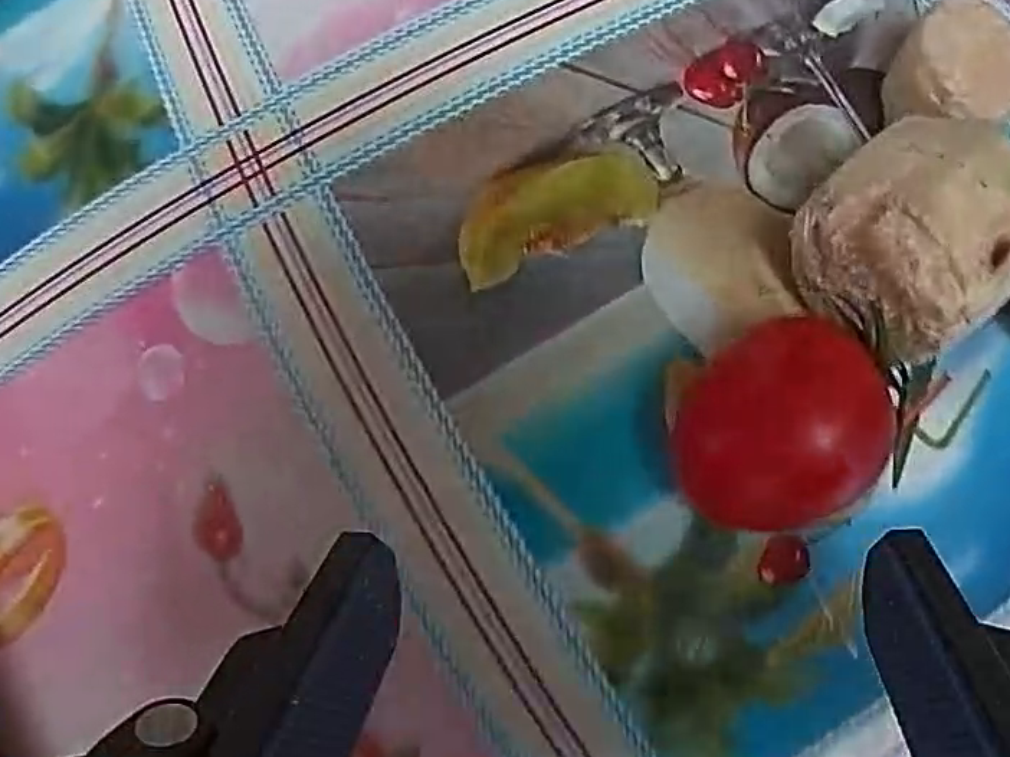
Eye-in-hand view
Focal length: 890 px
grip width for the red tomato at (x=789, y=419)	3.4 cm
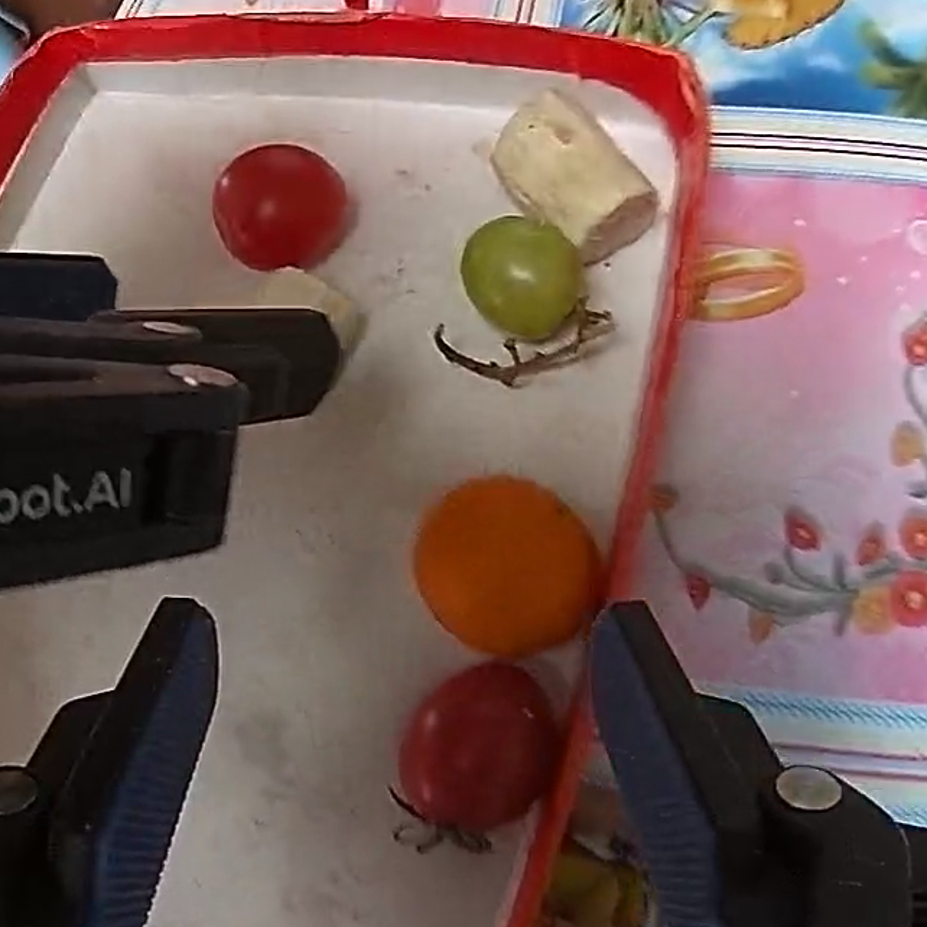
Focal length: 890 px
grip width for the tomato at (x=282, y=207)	3.3 cm
